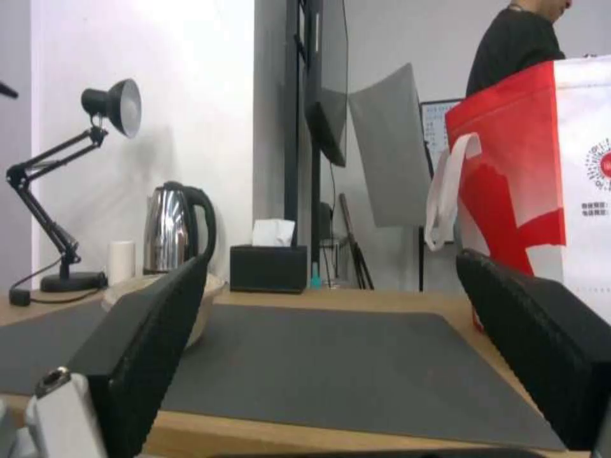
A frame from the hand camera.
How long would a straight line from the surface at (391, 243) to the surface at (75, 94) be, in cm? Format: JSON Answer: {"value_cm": 248.1}
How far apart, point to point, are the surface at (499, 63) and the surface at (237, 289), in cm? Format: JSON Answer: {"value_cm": 99.1}
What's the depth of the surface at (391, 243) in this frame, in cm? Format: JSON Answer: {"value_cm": 291.7}
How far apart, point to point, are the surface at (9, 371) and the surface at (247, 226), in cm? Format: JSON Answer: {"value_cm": 63.8}
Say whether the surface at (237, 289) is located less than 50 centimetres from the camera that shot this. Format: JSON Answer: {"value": false}
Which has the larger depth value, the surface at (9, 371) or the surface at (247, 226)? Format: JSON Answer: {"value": "surface at (247, 226)"}
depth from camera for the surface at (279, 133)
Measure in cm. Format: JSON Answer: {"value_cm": 118.3}
